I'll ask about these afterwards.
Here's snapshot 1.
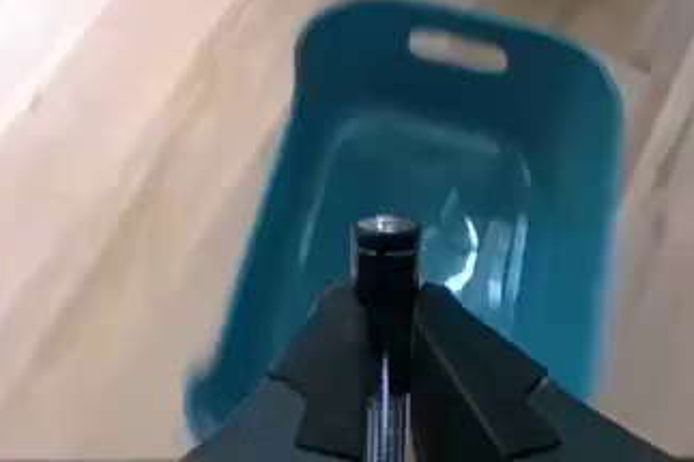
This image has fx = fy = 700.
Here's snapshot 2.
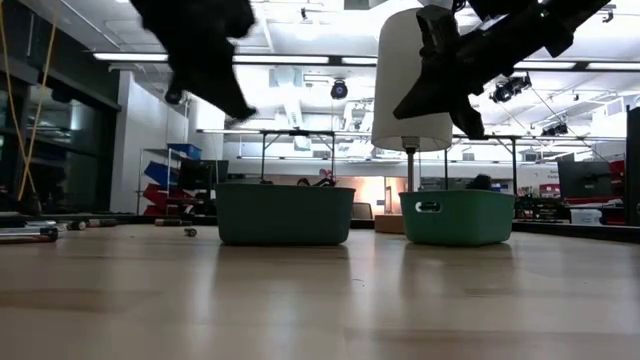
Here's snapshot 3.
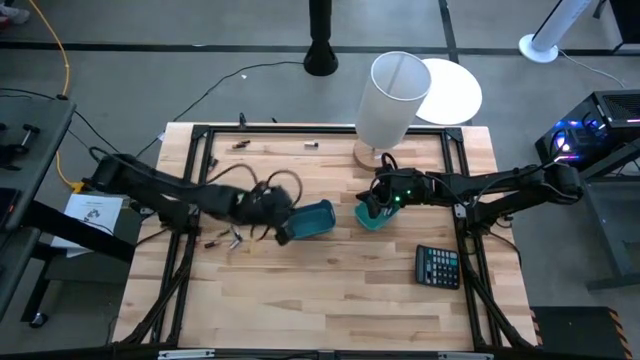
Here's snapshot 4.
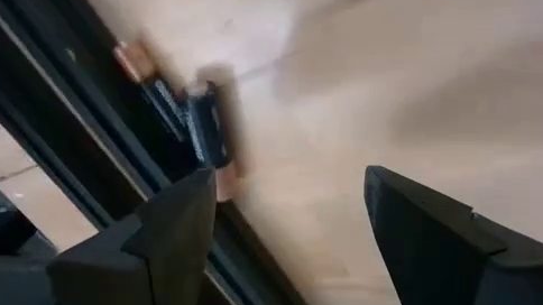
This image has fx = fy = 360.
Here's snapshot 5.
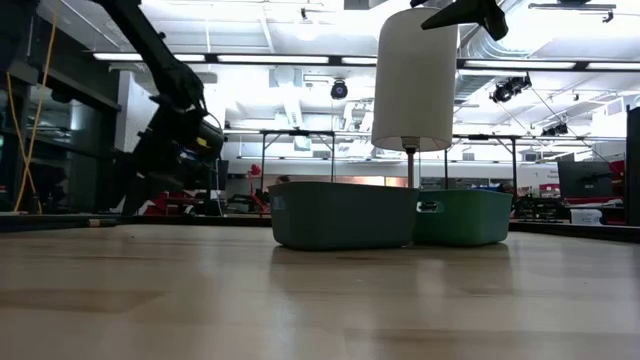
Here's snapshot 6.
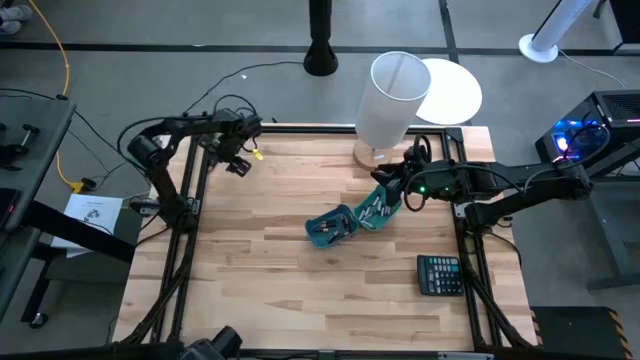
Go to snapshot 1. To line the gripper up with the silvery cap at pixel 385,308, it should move 0.00 metres left and 0.01 metres up.
